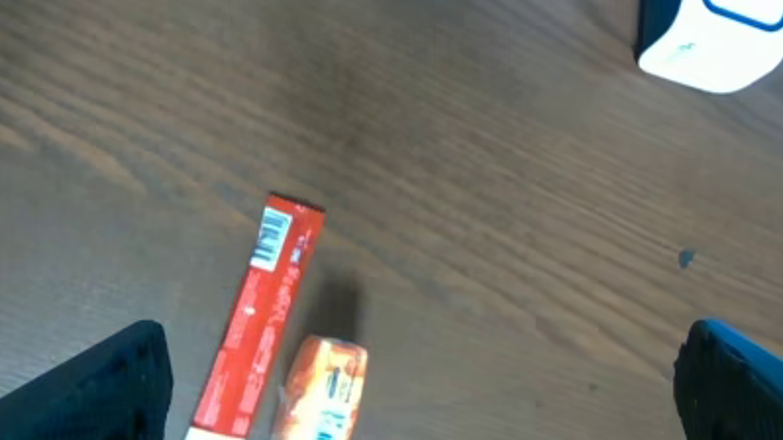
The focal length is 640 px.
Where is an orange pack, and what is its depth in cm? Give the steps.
Pixel: (316, 421)
Edges: (281, 404), (356, 419)
Size in the image = √((356 − 281)² + (419 − 404)²) = 76 px
Real size ≈ 3.8 cm
Depth = focal length × real size ÷ size in the image = 640 × 3.8 ÷ 76 = 32.0 cm
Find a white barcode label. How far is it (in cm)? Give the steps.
Pixel: (273, 234)
Edges: (260, 268), (279, 213)
Size in the image = √((279 − 260)² + (268 − 213)²) = 58 px
Real size ≈ 3.2 cm
Depth = focal length × real size ÷ size in the image = 640 × 3.2 ÷ 58 = 35.3 cm
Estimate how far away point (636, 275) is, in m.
0.421
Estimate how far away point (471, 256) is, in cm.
39.0
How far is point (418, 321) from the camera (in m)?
0.371
